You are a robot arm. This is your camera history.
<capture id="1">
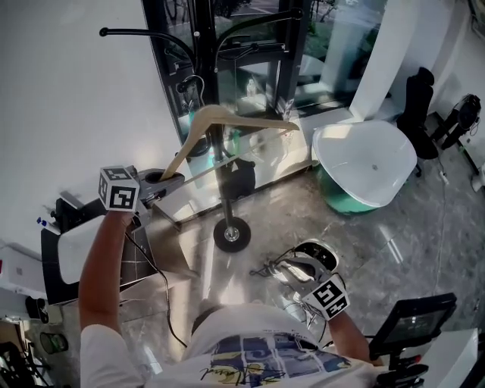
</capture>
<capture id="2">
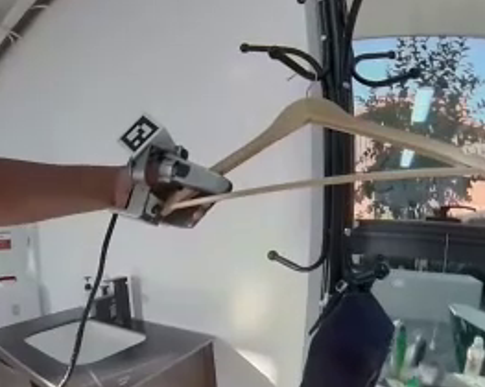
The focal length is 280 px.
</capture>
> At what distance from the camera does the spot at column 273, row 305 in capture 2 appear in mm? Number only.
739
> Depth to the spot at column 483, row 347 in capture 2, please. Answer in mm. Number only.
769
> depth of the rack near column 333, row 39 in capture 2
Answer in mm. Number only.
464
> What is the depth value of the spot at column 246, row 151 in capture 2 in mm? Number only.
412
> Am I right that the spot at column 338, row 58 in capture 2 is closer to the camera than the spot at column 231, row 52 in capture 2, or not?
yes
